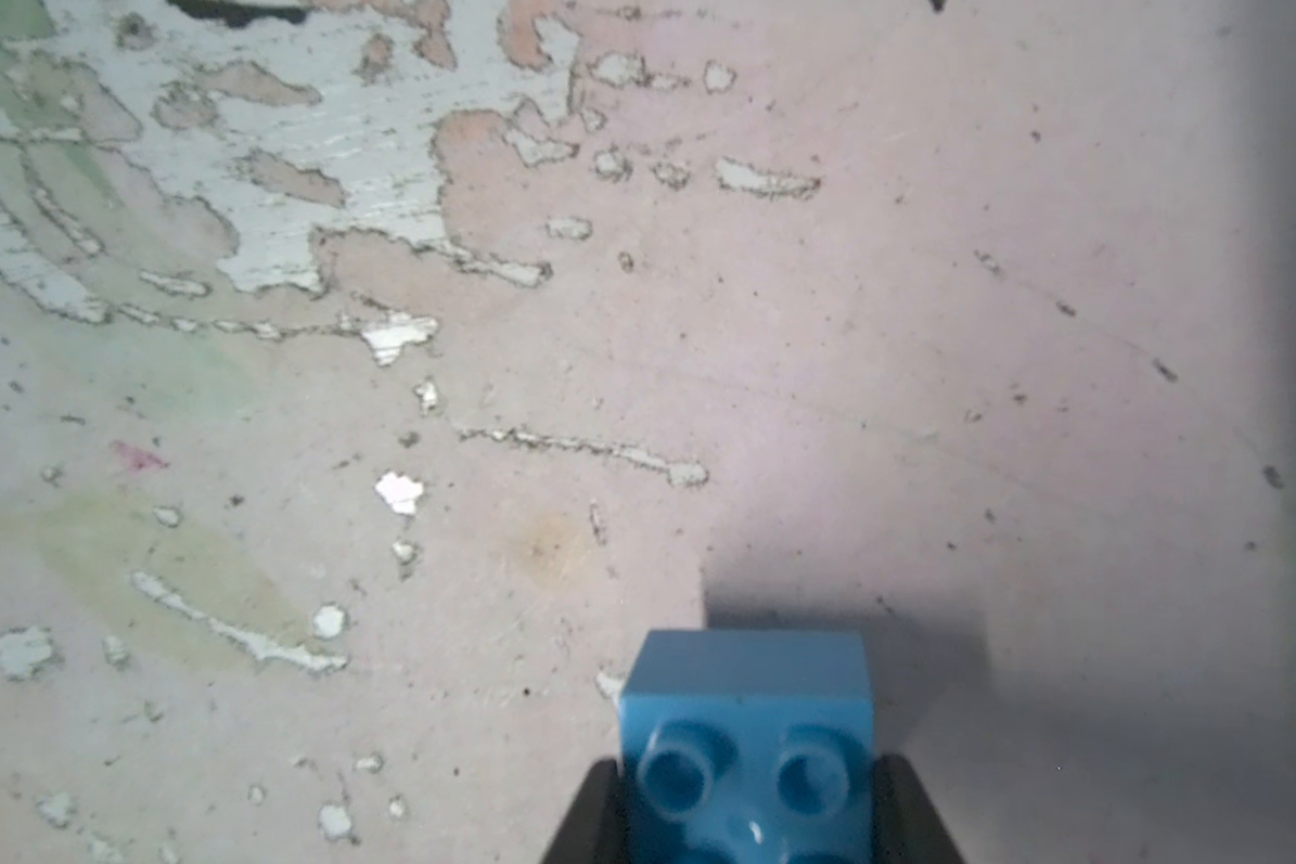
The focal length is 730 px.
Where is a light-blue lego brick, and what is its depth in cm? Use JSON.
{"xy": [747, 711], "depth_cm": 8.8}
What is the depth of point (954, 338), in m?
0.114
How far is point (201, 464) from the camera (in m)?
0.125
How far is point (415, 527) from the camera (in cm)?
12.3
